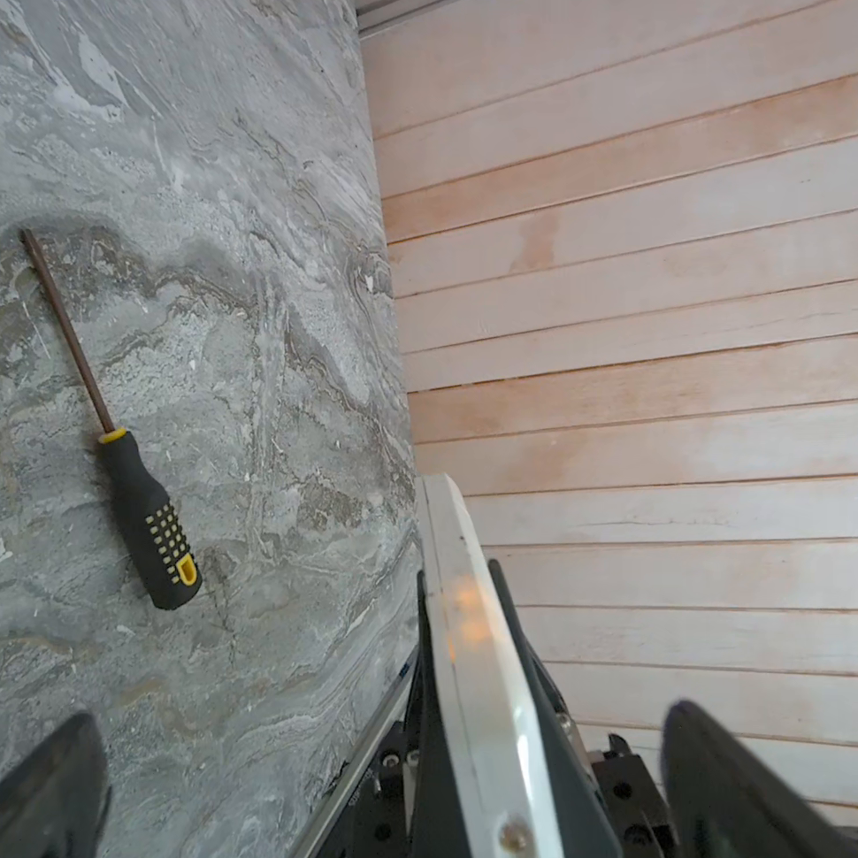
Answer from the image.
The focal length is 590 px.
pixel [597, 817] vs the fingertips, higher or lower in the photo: lower
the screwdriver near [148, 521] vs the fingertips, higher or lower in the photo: higher
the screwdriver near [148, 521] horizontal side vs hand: left
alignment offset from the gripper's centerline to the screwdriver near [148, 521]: left 11.5 cm / down 10.0 cm
